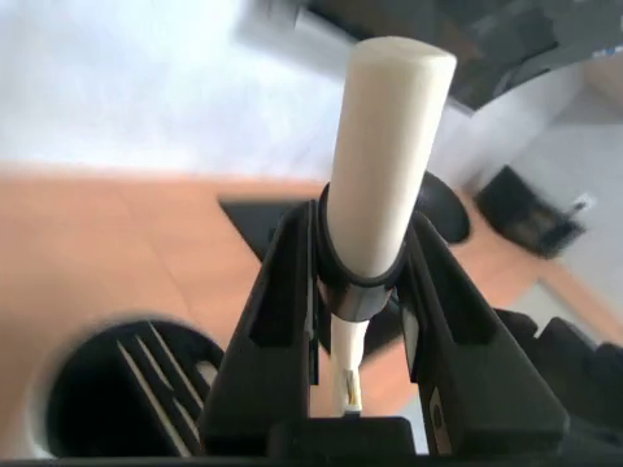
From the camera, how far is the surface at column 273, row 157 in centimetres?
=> Approx. 103.8 centimeters.
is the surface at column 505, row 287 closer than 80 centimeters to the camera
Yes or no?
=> No.
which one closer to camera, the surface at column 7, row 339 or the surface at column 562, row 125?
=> The surface at column 7, row 339.
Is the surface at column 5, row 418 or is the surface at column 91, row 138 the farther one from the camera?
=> The surface at column 91, row 138.
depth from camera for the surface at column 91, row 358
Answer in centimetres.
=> Approx. 27.9 centimeters.
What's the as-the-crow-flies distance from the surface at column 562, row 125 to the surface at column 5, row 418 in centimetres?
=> Approx. 168.6 centimeters.
